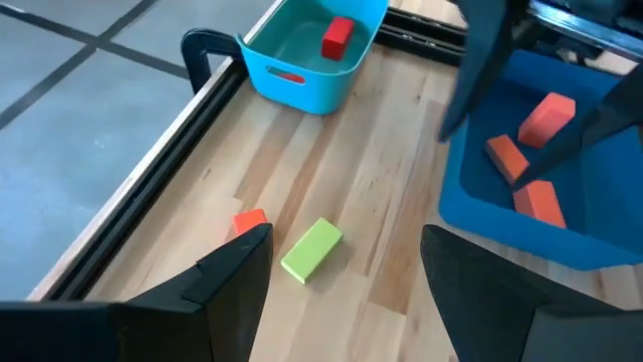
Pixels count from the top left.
How far are the gripper fingertips from the bar?
Answer: 20.5 centimetres
Lateral shift needed to align the end effector with the teal bin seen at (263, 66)?
Answer: 7.8 centimetres left
Along the hand's up/down axis, how far is the teal bin from the gripper's pointing line?
Answer: 5.4 centimetres up
